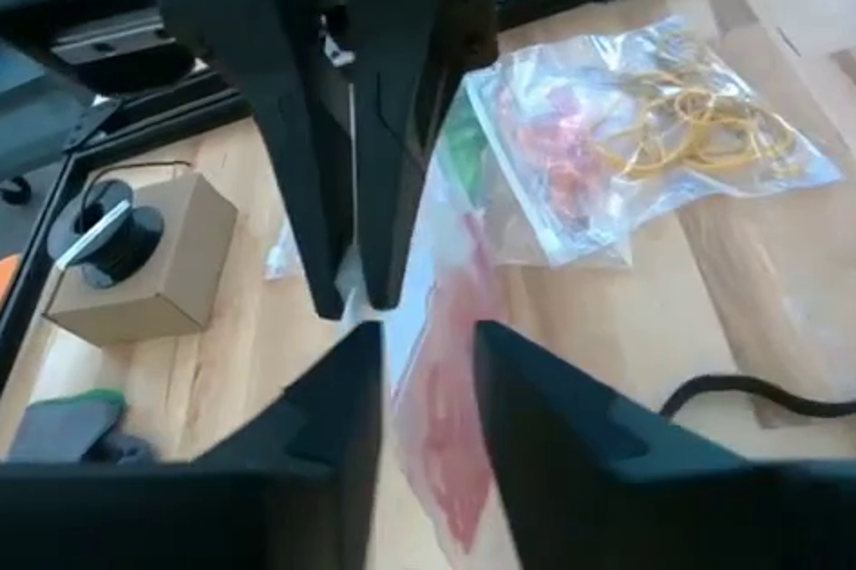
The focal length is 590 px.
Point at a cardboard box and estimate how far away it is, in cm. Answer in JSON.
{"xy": [156, 306], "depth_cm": 38.3}
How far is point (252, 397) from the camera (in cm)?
36.0
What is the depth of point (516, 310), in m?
0.32
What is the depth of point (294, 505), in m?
0.03
